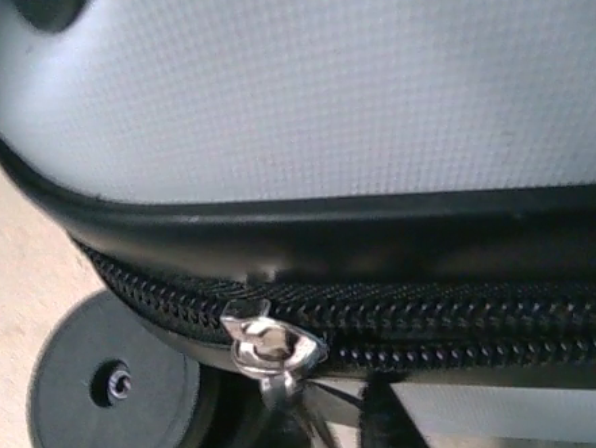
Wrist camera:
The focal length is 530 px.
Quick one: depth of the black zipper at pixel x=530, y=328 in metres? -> It's 0.063 m away.
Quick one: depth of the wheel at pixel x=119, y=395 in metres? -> It's 0.151 m away.
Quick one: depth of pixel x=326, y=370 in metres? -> It's 0.076 m away.
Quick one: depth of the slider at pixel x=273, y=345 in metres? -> It's 0.074 m away.
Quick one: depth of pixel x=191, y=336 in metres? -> It's 0.082 m away.
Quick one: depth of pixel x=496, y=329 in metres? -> It's 0.064 m away.
